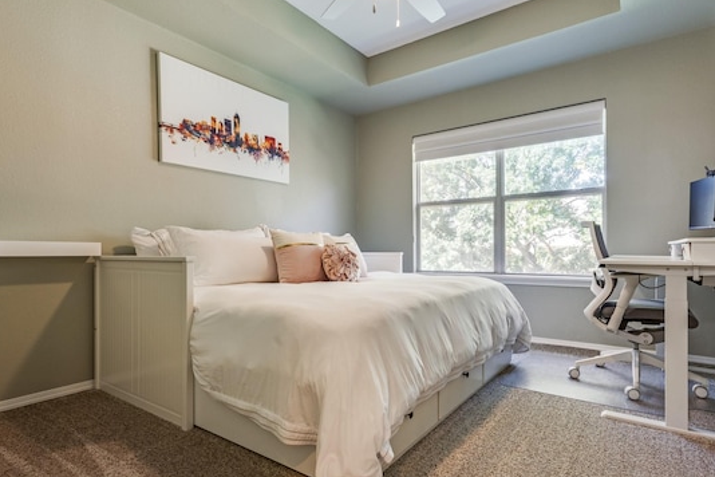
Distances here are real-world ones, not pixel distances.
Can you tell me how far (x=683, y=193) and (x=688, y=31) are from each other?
3.94 feet

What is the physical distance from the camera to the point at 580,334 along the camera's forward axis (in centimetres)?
307

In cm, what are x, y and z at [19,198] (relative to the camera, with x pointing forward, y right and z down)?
(212, -184, -21)

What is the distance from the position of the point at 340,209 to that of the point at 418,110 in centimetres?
139

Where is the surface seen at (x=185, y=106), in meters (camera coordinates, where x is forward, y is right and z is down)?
(2.82, -1.26, -0.97)

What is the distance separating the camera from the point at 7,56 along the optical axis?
210 centimetres

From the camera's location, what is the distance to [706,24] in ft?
8.64

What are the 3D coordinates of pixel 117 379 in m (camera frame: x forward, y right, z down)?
(2.18, -1.38, 0.82)

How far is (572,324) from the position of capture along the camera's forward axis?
122 inches

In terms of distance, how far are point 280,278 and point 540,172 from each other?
8.35ft

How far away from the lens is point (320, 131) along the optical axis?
4.05 meters

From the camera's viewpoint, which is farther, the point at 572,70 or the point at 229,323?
the point at 572,70

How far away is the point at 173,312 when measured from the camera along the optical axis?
1783 millimetres

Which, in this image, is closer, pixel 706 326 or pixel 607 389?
pixel 607 389

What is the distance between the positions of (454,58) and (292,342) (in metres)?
2.87

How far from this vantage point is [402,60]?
137 inches

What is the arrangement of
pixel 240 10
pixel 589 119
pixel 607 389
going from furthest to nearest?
pixel 589 119
pixel 240 10
pixel 607 389

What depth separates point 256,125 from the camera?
3.31 metres

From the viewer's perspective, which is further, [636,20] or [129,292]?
[636,20]

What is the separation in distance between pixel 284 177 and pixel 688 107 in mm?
3309

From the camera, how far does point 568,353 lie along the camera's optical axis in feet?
9.79

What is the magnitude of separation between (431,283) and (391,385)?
3.14 feet

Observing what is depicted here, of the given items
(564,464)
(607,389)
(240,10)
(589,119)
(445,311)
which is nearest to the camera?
(564,464)
